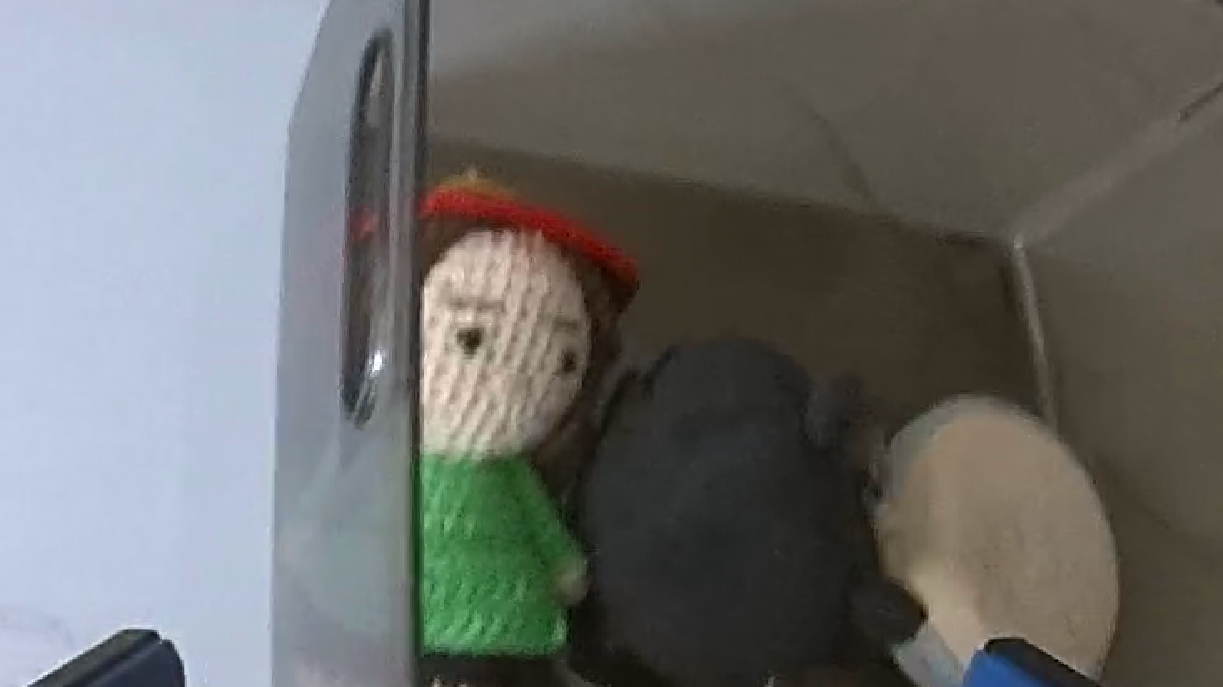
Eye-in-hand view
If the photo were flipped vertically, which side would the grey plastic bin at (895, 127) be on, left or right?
right
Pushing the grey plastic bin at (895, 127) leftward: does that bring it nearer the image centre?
yes
